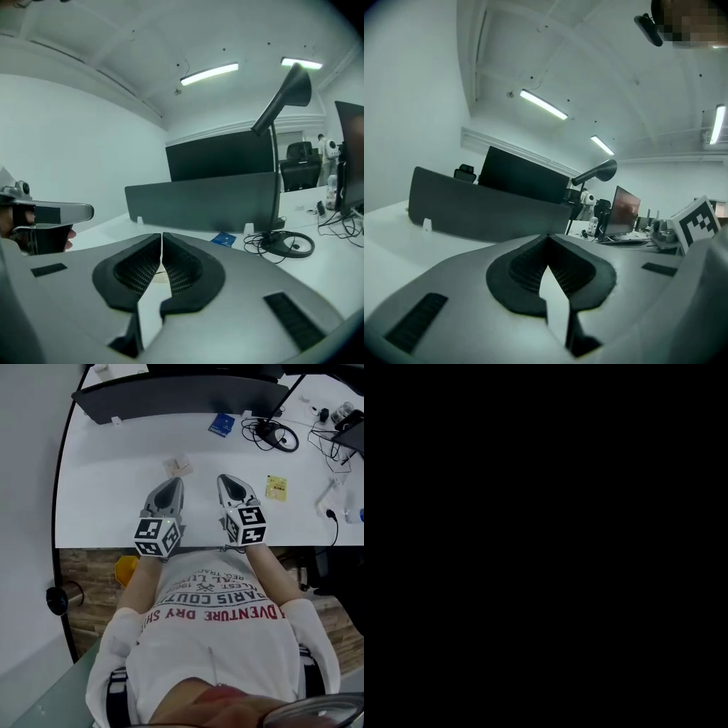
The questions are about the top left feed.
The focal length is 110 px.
Tell me the distance between the camera and the divider at pixel (x=210, y=202).
Answer:
about 0.46 metres
Of pixel (x=146, y=144) and pixel (x=112, y=177), which sits deeper in the scene?
Answer:
pixel (x=146, y=144)
How far does the camera sit from pixel (x=189, y=115)?
Answer:
about 3.12 metres
Any idea how far pixel (x=232, y=148) is from pixel (x=196, y=93)?
Answer:
about 3.43 metres
pixel (x=232, y=148) further from lens than pixel (x=164, y=122)
Answer:
no
